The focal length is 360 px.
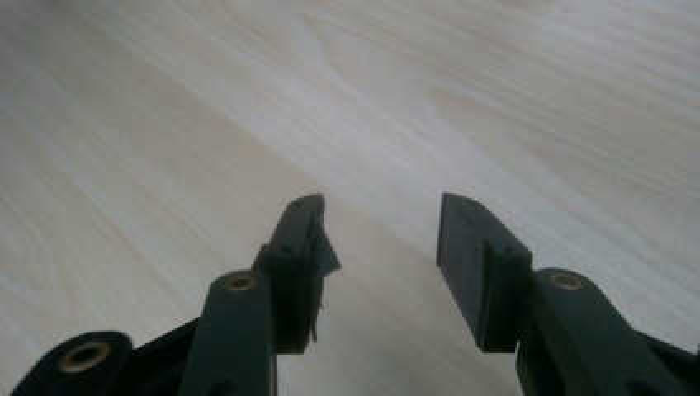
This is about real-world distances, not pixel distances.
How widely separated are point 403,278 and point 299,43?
0.430ft

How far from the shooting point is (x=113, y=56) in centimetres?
22.1

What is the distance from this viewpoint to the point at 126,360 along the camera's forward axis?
5.4cm

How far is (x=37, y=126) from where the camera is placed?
22.0 centimetres

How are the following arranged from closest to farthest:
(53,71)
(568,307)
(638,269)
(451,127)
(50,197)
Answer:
(568,307) → (638,269) → (451,127) → (50,197) → (53,71)

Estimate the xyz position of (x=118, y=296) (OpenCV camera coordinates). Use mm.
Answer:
(-113, 48, 174)

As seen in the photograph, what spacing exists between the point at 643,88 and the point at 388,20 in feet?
0.375

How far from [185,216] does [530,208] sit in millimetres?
157

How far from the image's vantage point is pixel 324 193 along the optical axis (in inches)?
6.43

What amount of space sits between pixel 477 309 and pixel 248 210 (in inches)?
4.74

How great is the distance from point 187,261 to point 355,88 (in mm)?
116

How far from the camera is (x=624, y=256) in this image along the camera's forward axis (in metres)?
0.130

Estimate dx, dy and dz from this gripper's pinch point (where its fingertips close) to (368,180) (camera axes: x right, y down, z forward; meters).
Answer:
(0.000, -0.014, 0.048)

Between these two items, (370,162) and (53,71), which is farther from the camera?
(53,71)

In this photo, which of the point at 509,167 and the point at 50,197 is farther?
the point at 50,197

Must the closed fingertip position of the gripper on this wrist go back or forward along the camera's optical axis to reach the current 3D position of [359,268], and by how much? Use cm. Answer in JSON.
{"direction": "forward", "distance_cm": 3.8}

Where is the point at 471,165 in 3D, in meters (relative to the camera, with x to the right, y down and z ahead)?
(0.052, -0.013, 0.151)

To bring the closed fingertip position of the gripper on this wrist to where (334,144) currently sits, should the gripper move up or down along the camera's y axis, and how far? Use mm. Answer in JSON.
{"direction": "up", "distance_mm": 32}

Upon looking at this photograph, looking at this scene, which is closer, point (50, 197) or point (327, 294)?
point (327, 294)

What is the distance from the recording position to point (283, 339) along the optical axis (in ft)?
0.244

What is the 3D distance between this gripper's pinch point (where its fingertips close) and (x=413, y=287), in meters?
0.046

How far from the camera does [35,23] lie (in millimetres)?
247

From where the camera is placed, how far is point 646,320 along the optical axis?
12.4 centimetres

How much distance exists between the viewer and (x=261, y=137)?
17.9 centimetres

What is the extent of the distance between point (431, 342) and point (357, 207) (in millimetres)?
62

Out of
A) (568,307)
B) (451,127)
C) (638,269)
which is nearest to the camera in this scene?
(568,307)

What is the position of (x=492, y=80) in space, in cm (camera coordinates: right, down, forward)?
(6.4, -5.2, 15.9)
